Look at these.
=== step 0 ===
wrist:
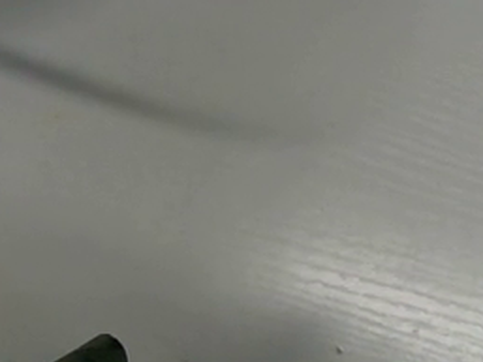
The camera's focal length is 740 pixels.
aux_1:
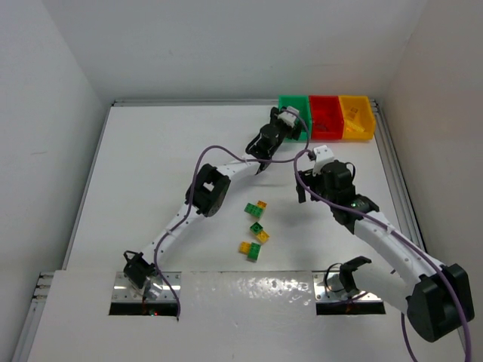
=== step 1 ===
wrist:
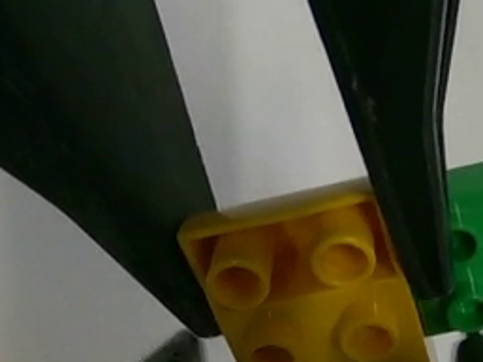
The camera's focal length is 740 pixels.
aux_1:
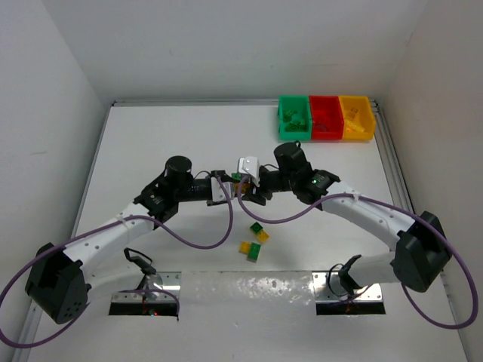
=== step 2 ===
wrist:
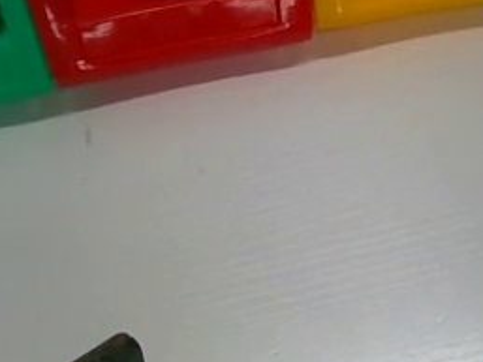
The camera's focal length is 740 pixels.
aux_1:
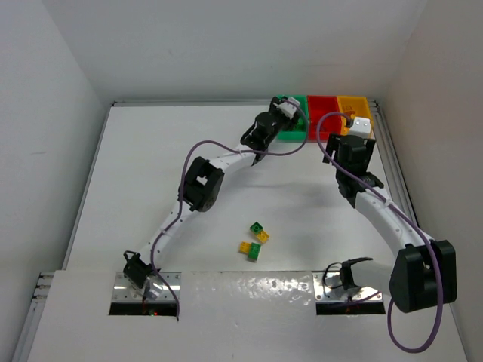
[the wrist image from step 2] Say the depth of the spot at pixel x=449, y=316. 32.4cm.
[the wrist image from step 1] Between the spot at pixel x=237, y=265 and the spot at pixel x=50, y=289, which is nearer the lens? The spot at pixel x=237, y=265.
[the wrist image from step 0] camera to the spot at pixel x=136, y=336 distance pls 27.0cm.
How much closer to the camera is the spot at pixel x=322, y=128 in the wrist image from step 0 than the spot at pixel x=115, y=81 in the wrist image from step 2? 9.9cm.
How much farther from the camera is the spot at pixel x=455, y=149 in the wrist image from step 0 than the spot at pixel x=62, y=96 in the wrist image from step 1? 17.9cm.
